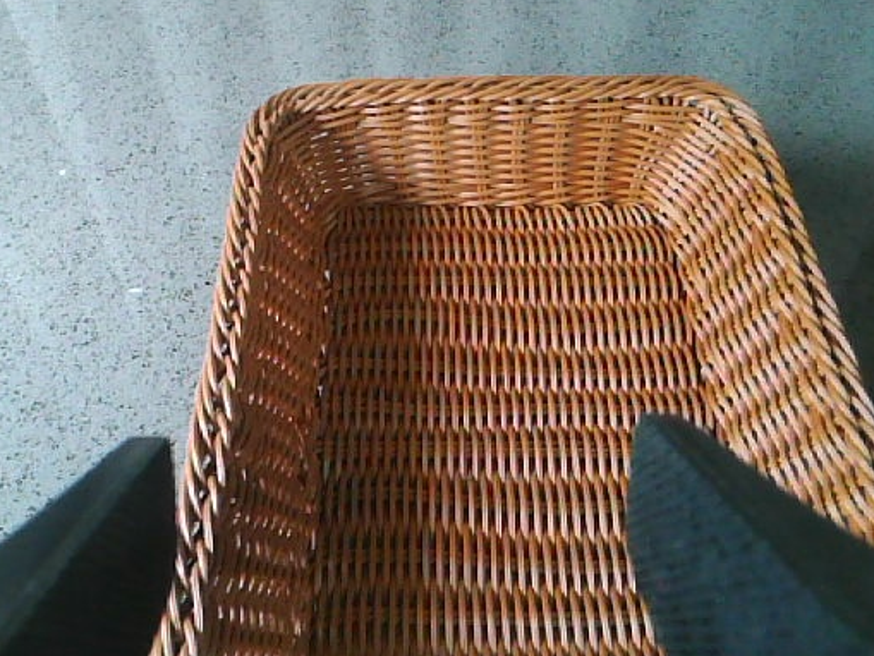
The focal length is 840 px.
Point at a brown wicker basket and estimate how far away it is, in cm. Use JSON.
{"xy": [478, 272], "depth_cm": 41.3}
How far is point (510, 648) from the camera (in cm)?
30.8
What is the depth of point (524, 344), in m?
0.386
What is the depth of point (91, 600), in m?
0.085
